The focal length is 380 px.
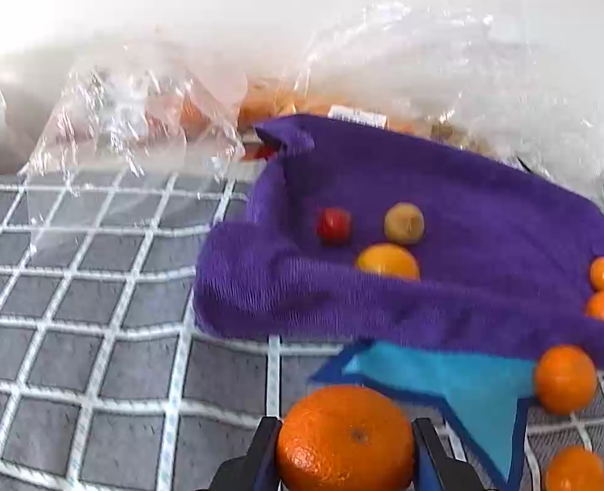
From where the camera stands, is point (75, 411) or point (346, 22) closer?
point (75, 411)

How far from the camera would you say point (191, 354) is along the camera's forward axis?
0.520 feet

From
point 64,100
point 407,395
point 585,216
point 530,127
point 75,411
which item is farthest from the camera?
point 530,127

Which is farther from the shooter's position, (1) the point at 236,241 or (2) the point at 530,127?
(2) the point at 530,127

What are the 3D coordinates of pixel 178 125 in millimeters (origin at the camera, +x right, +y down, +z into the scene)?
(-97, -98, 281)

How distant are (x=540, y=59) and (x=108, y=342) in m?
0.543

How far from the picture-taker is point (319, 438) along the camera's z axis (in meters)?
0.089

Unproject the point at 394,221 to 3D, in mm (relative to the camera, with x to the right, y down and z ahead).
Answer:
(57, -16, 234)

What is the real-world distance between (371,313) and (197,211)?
0.441ft

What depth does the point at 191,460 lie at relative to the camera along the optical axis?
0.401ft

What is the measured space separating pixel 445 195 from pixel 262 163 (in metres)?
0.159

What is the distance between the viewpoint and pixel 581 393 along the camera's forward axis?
0.145m

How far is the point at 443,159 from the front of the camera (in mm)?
328

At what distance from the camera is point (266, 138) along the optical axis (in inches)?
12.30

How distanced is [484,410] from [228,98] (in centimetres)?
29.8

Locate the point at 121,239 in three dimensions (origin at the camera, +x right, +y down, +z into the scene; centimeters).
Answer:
(-11.2, -0.9, 22.1)

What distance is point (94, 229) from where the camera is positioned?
0.740ft

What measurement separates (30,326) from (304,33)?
38.3 centimetres

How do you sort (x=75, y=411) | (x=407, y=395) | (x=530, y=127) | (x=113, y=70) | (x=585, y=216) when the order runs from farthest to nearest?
1. (x=530, y=127)
2. (x=585, y=216)
3. (x=113, y=70)
4. (x=407, y=395)
5. (x=75, y=411)

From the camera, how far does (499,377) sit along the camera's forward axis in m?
0.175

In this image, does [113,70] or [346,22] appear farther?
[346,22]

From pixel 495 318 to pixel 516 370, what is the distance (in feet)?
0.130

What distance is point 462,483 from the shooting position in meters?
0.069
